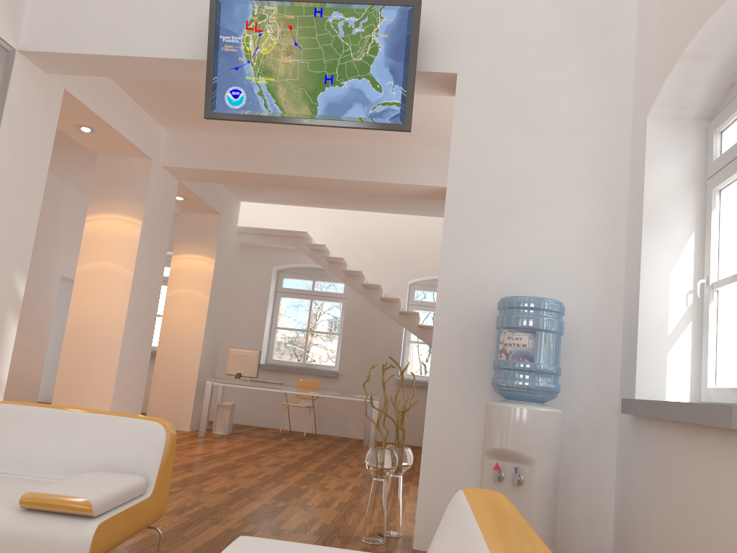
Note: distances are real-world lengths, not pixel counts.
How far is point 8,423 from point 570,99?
3.65m

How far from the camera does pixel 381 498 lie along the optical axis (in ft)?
12.5

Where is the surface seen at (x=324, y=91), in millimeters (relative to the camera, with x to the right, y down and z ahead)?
(-284, -1208, 4159)

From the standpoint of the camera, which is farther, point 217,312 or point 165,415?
point 217,312

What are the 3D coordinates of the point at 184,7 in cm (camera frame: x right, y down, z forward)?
(-130, -190, 450)

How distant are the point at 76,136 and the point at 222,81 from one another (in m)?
2.83

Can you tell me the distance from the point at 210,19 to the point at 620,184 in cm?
284

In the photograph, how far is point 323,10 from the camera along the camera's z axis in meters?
4.11

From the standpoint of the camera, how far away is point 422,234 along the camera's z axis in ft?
34.8

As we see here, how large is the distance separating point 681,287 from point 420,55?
219 centimetres

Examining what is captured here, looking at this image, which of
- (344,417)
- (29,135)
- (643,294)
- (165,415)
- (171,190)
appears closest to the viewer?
(643,294)

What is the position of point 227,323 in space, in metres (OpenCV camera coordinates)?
(-2.36, 0.79, 10.68)

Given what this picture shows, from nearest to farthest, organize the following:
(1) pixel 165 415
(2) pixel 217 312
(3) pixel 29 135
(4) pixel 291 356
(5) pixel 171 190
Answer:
1. (3) pixel 29 135
2. (5) pixel 171 190
3. (1) pixel 165 415
4. (2) pixel 217 312
5. (4) pixel 291 356

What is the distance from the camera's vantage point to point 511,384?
11.3ft

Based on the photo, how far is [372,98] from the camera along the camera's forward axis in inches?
162

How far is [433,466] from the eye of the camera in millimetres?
3800

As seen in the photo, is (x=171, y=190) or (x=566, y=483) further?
(x=171, y=190)

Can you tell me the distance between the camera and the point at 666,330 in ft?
11.5

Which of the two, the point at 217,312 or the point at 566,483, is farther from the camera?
the point at 217,312

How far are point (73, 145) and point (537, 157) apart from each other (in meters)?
6.15

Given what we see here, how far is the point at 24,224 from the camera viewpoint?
4844mm

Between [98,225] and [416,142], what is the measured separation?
3.45 metres

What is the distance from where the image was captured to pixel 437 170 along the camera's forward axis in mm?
6652
